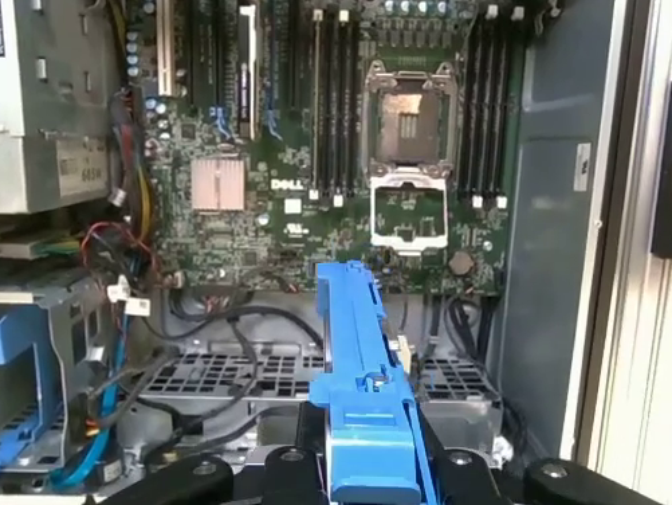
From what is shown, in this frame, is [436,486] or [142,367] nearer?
[436,486]

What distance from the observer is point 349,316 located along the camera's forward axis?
199mm

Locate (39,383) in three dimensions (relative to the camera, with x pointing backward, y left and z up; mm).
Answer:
(-368, 212, -94)

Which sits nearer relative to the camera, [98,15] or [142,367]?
[98,15]

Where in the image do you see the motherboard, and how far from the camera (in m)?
(331, 105), 0.442 m

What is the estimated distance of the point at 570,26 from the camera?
0.372m

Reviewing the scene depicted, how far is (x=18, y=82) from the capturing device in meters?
0.290

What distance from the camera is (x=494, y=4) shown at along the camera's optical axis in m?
0.432

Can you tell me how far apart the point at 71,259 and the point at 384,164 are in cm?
26.3

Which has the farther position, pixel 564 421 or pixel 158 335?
pixel 158 335

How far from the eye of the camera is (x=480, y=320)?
0.508 m

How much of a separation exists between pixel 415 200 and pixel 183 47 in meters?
0.230

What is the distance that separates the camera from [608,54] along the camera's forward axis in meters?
0.311

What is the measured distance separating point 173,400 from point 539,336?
28.3 cm

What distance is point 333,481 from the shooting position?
0.109 metres

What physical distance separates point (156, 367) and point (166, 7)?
29.4 centimetres

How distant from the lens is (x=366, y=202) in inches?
18.08

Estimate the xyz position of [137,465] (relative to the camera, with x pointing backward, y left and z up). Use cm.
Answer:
(-38.9, 14.9, -15.9)
